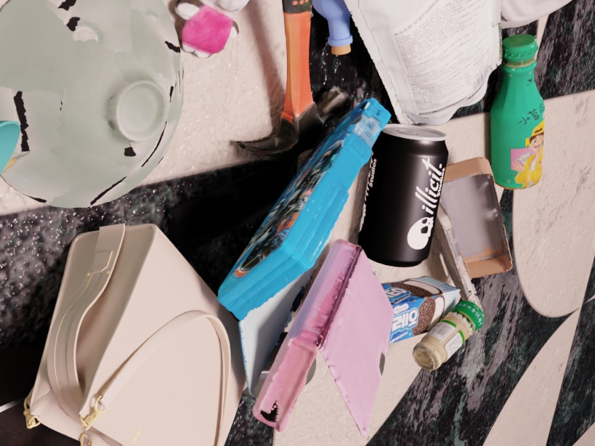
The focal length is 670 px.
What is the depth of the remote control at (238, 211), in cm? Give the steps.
Edges: (166, 234), (293, 174)
True span across the line of sight: about 12.7 cm
Span in pixels = sqrt((293 - 166)^2 + (234 - 174)^2) = 140 px
Depth = focal length * true span / span in pixels = 670 * 12.7 / 140 = 60.8 cm
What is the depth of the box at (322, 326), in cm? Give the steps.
Edges: (361, 248), (277, 430)
True span across the line of sight: about 18.5 cm
Span in pixels = sqrt((361 - 277)^2 + (430 - 248)^2) = 200 px
Depth = focal length * true span / span in pixels = 670 * 18.5 / 200 = 62.0 cm
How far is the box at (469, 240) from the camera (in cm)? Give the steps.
Edges: (450, 163), (480, 305)
True span across the line of sight: about 19.2 cm
Span in pixels = sqrt((480 - 450)^2 + (305 - 163)^2) = 145 px
Depth = focal length * true span / span in pixels = 670 * 19.2 / 145 = 88.7 cm
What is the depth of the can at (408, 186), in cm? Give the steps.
Edges: (416, 126), (387, 265)
True span across the line of sight: about 15.7 cm
Span in pixels = sqrt((416 - 387)^2 + (265 - 126)^2) = 142 px
Depth = focal length * true span / span in pixels = 670 * 15.7 / 142 = 74.1 cm
